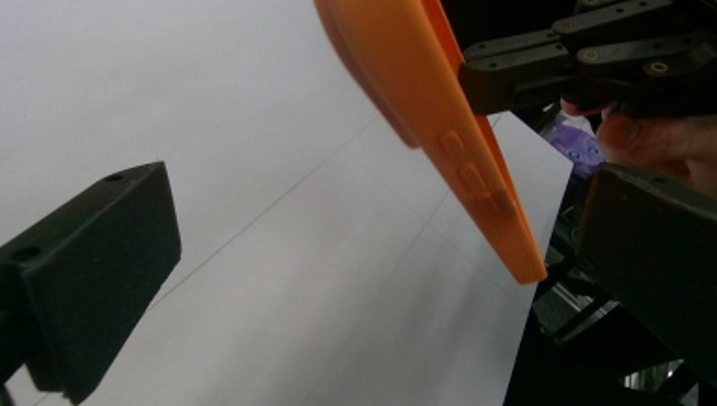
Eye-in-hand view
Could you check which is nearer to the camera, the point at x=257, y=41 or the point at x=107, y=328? the point at x=107, y=328
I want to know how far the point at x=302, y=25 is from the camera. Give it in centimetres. roughly 39.8 cm
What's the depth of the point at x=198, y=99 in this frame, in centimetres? roughly 28.6 cm
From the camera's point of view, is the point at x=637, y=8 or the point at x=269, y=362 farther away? the point at x=269, y=362
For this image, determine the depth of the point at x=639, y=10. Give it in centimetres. roughly 16.5 cm
